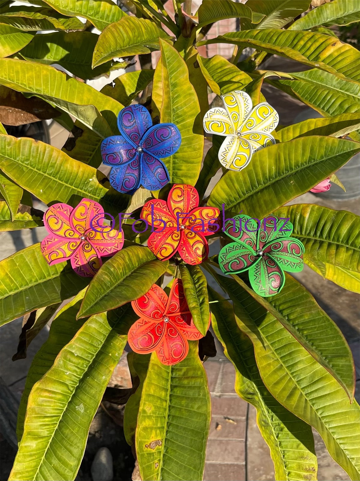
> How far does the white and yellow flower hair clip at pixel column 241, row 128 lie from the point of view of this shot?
0.672 meters
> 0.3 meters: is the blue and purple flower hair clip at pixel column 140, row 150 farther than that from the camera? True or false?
true
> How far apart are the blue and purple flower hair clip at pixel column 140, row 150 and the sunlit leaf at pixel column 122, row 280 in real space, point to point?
0.160 meters
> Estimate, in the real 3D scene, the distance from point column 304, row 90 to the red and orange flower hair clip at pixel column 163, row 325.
0.359 meters
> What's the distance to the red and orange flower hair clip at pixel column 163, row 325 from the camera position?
0.631 meters
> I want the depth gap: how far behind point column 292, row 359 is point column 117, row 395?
0.172 meters
